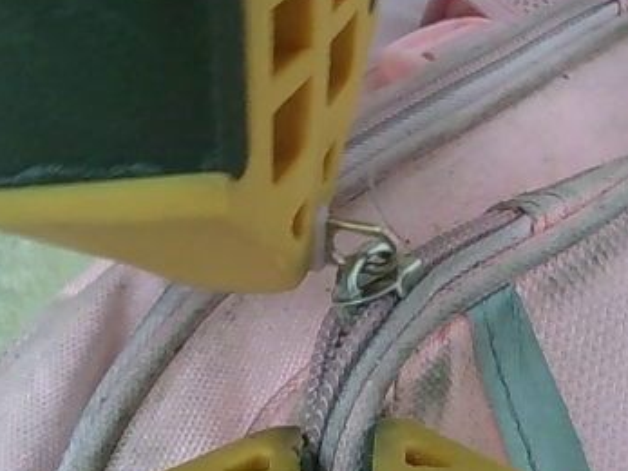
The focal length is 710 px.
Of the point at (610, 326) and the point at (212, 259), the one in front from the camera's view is the point at (212, 259).
